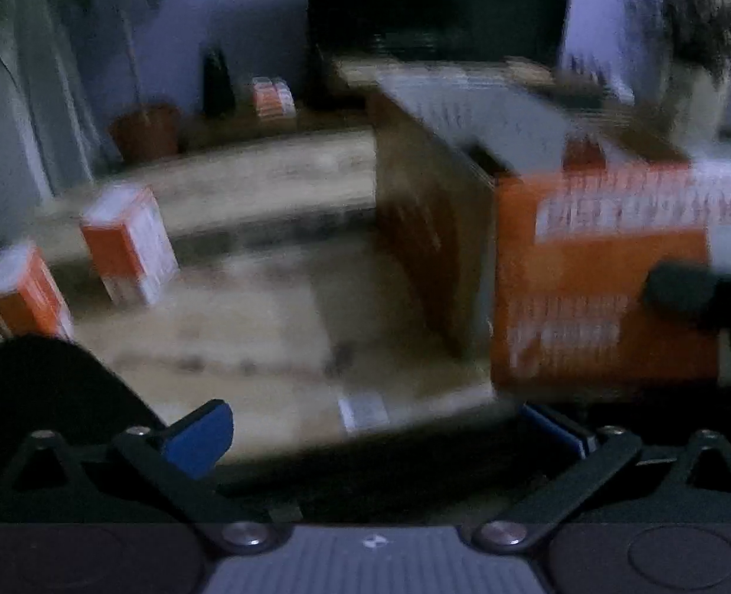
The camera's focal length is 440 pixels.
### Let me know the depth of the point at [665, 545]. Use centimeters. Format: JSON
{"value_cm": 4.5}

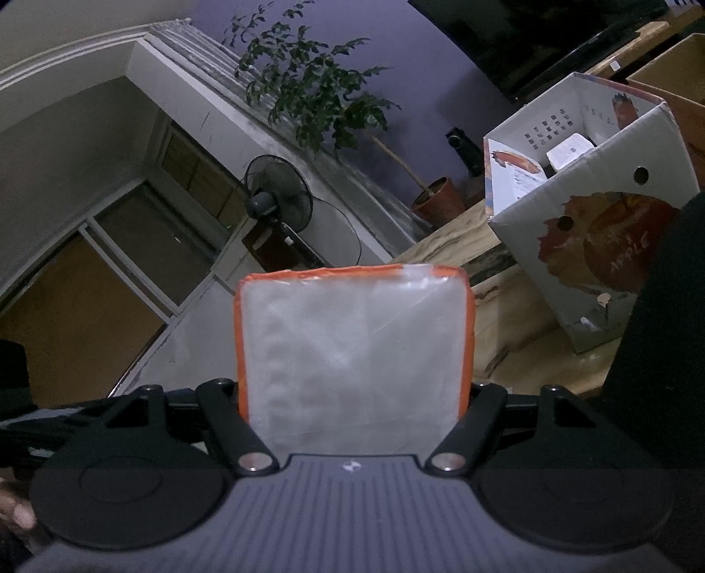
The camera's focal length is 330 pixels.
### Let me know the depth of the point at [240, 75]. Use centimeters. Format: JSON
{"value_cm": 152.9}

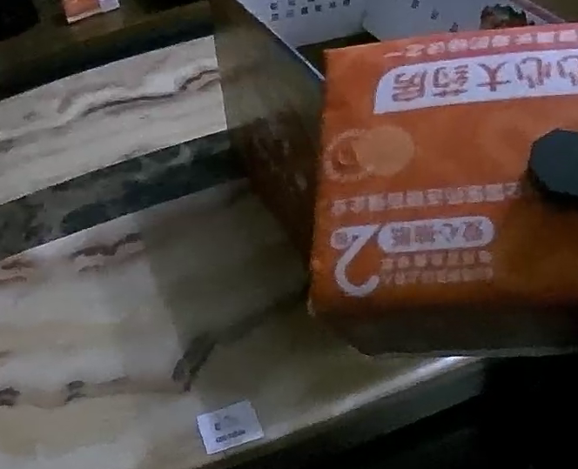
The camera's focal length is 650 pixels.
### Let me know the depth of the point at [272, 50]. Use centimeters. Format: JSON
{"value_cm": 47.5}

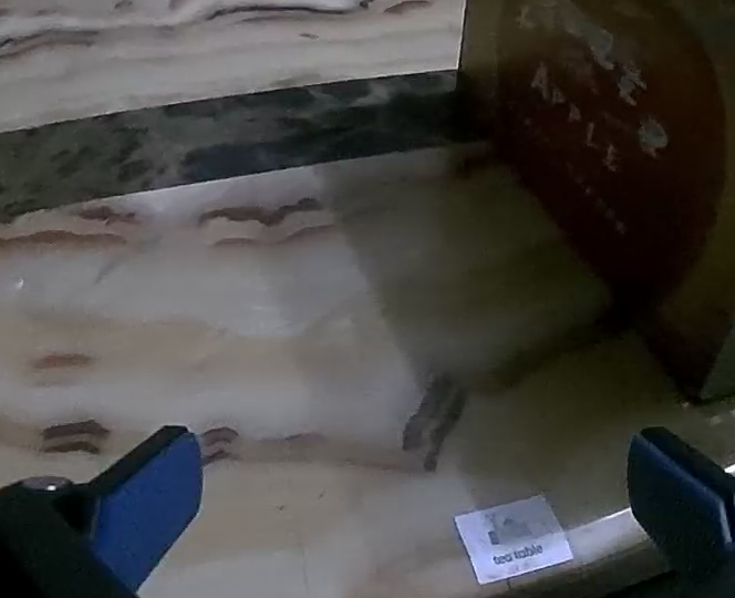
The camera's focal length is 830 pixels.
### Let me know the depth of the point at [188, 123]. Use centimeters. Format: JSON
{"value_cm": 56.7}

